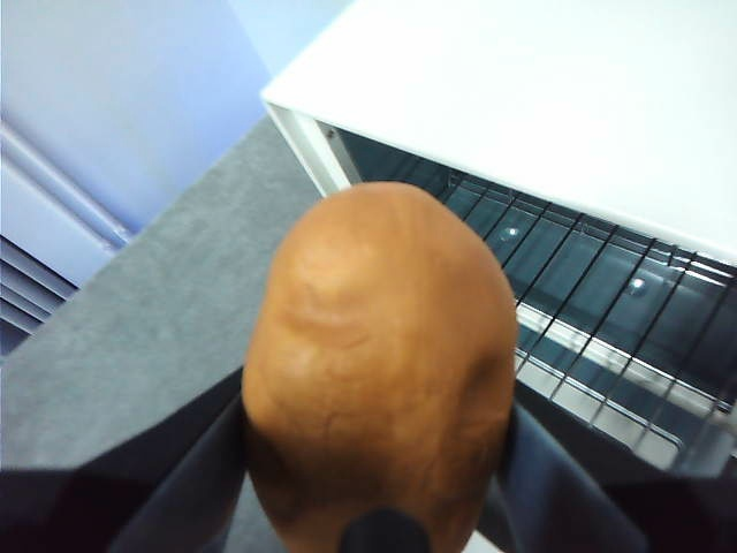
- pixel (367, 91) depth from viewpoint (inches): 11.1
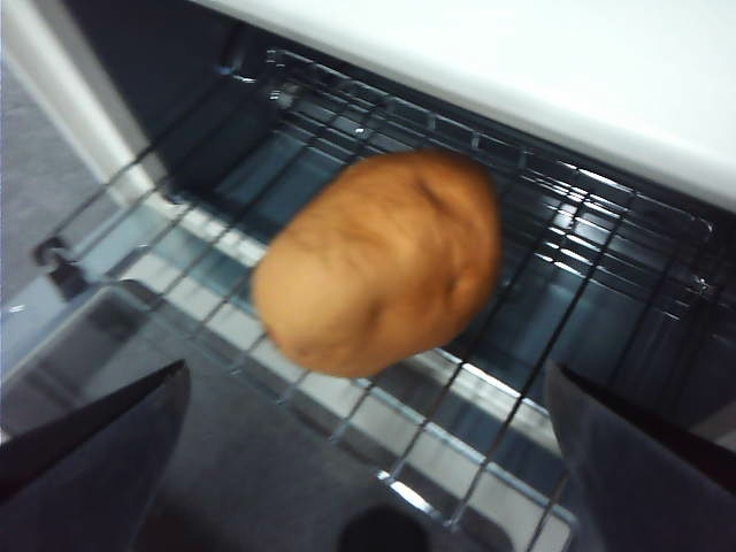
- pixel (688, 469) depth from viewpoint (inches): 3.3
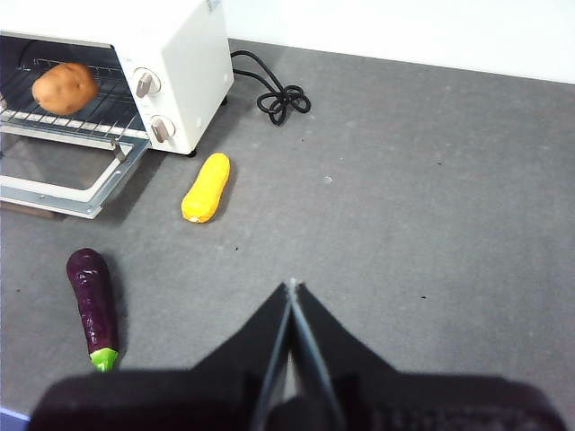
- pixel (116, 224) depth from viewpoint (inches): 22.6
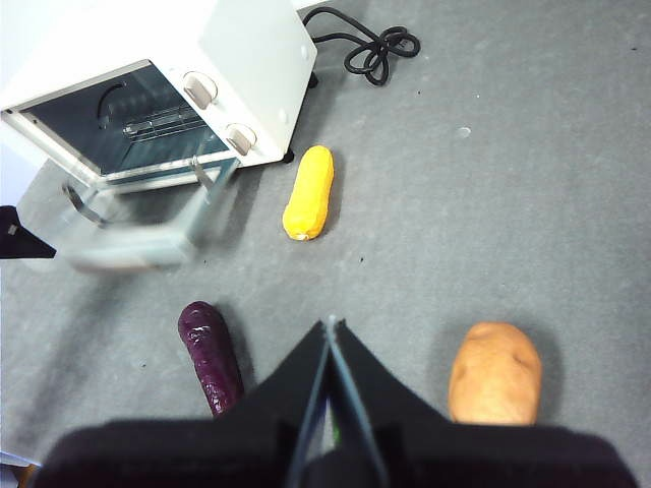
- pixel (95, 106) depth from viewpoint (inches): 27.5
